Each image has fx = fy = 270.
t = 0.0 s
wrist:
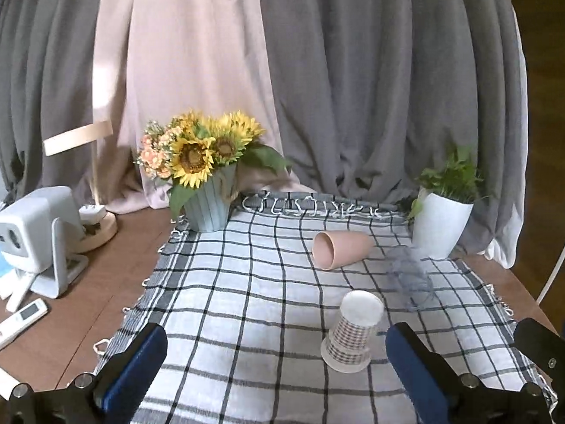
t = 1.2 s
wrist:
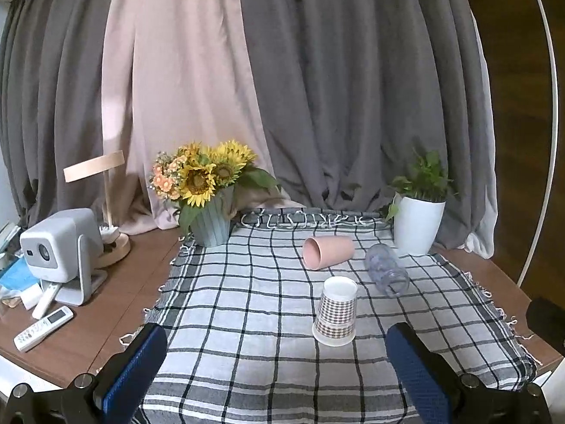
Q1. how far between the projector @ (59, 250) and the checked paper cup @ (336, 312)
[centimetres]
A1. 51.8 cm.

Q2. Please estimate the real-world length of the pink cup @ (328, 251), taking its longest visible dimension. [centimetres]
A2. 12.3 cm.

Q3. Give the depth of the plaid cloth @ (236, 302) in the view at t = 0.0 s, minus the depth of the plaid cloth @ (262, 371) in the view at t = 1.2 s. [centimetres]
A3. 6.7 cm.

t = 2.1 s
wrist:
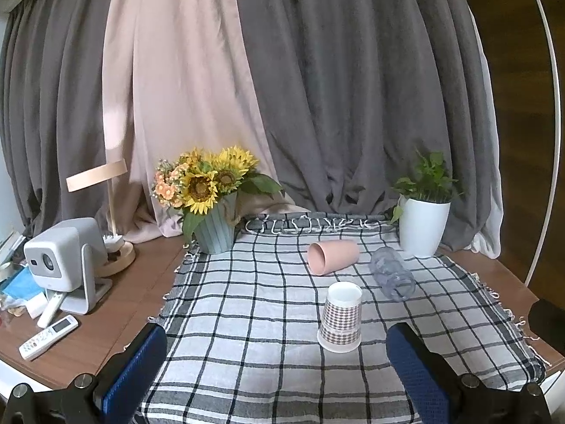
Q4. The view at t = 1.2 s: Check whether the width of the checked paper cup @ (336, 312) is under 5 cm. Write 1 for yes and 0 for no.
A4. 0

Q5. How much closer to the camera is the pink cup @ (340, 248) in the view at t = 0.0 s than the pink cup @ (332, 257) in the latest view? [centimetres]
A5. 8.4 cm.

